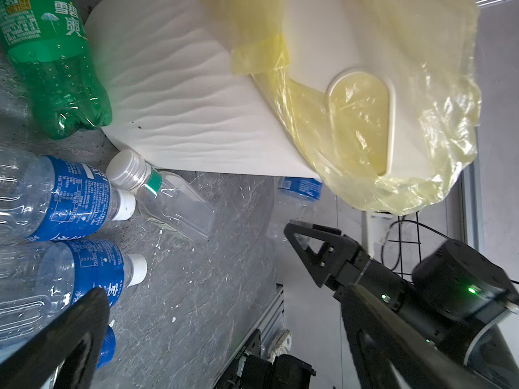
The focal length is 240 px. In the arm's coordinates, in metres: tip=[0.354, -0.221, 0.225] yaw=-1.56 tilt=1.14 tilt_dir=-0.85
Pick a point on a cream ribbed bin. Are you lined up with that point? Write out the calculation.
Cream ribbed bin: at (180, 82)
Where the gripper would land if lowered vertically: (20, 256)
Offset right in the image ≈ 0.045 m
Offset up in the image ≈ 0.124 m
Image right, in the arm's axes = (cos(yaw), sin(yaw)) = (cos(-1.56), sin(-1.56)) = (0.011, -1.000)
Image up, in the arm's axes = (-sin(yaw), cos(yaw)) = (1.000, 0.011)
Move = offset right × image right + offset up × image up = 0.045 × (0.011, -1.000) + 0.124 × (1.000, 0.011) = (0.124, -0.044) m
Goal = tip + move = (0.354, -0.221) + (0.124, -0.044) = (0.478, -0.265) m
Distance to move = √(0.124² + (-0.044)²) = 0.132 m
Lined up (within 0.02 m)? 0.132 ≥ 0.02, so no
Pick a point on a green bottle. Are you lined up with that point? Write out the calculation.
Green bottle: at (49, 56)
Where the gripper would land if lowered vertically: (20, 256)
Offset right in the image ≈ -0.010 m, ignoring height (the point only appears right of the landing spot because of the viewpoint)
Offset up in the image ≈ 0.141 m
Image right, in the arm's axes = (cos(yaw), sin(yaw)) = (cos(-1.56), sin(-1.56)) = (0.011, -1.000)
Image up, in the arm's axes = (-sin(yaw), cos(yaw)) = (1.000, 0.011)
Move = offset right × image right + offset up × image up = -0.010 × (0.011, -1.000) + 0.141 × (1.000, 0.011) = (0.141, 0.012) m
Goal = tip + move = (0.354, -0.221) + (0.141, 0.012) = (0.495, -0.209) m
Distance to move = √(0.141² + 0.012²) = 0.142 m
Lined up (within 0.02 m)? 0.142 ≥ 0.02, so no
